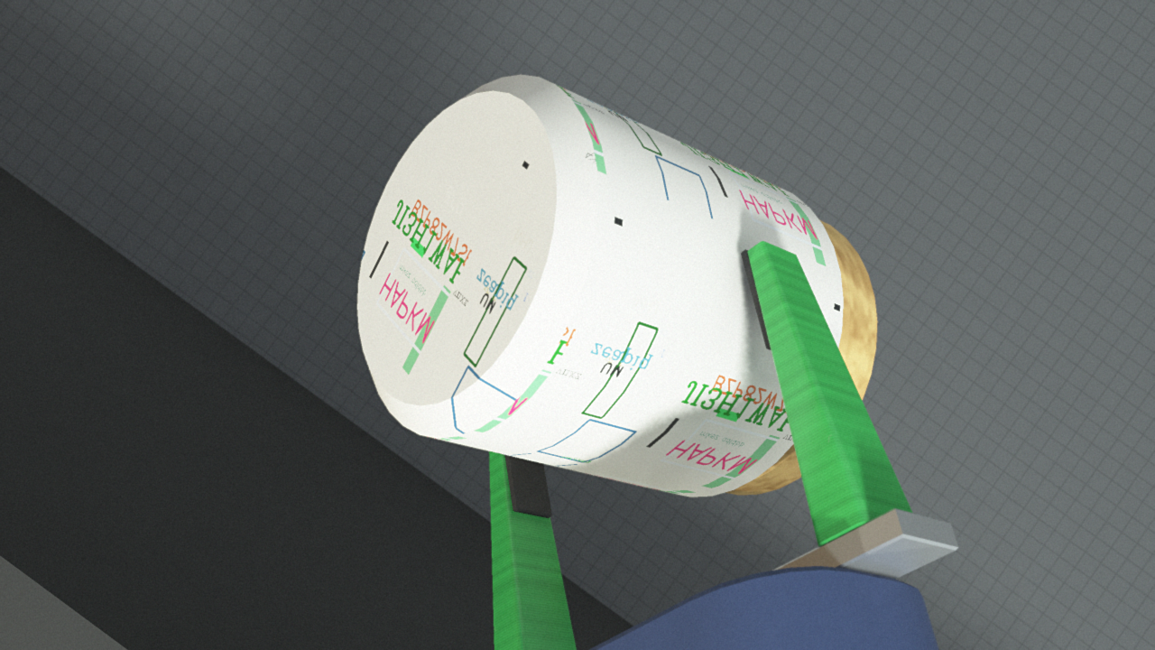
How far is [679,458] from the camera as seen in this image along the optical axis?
0.33 m

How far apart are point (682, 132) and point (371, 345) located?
3.191 ft

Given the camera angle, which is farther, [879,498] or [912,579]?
[912,579]

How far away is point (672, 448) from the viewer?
323 millimetres

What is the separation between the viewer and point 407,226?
1.078 feet

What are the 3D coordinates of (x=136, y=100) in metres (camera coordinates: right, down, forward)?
(-0.400, -0.203, 1.274)

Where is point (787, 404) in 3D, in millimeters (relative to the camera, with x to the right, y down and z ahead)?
(43, 16, 288)

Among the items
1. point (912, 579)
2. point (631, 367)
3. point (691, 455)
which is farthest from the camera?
point (912, 579)

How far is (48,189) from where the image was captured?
1269 millimetres

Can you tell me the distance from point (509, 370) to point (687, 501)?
978 mm

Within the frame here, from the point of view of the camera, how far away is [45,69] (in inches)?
50.25

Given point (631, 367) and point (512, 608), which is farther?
point (512, 608)

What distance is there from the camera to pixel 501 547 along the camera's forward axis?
347 mm

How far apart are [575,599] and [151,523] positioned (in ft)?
2.20

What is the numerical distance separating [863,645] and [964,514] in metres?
1.04

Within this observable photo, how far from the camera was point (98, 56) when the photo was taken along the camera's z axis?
1277 mm

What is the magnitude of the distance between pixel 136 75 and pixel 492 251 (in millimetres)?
1069

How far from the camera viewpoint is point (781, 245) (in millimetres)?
327

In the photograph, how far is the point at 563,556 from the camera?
49.08 inches

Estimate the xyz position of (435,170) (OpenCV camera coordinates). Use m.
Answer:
(-0.033, -0.036, 0.325)

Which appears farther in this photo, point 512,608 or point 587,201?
point 512,608

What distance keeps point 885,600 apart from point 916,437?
101.6 cm

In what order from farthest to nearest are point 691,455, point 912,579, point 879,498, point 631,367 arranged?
point 912,579
point 691,455
point 631,367
point 879,498
